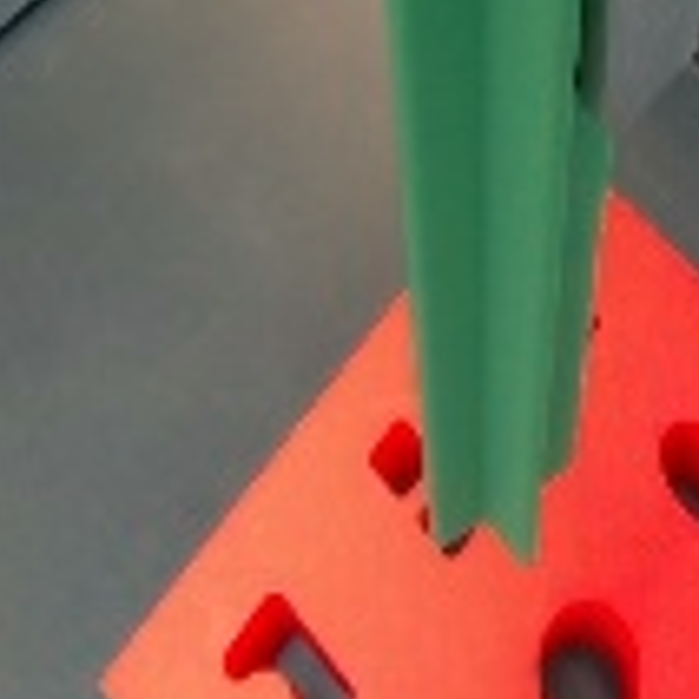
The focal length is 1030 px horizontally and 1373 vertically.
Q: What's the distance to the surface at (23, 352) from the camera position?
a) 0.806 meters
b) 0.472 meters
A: b
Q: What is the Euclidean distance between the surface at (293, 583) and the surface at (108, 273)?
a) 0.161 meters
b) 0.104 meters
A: a
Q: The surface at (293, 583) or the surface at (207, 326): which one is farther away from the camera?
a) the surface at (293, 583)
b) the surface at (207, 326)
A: b
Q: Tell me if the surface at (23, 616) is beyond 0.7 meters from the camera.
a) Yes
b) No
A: b
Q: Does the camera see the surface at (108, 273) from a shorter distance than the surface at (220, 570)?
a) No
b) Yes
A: a
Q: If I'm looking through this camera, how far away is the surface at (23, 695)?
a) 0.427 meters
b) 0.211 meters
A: a
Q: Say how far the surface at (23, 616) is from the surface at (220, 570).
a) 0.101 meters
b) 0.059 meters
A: a
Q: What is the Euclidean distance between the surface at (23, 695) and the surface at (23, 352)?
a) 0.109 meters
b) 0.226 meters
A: a
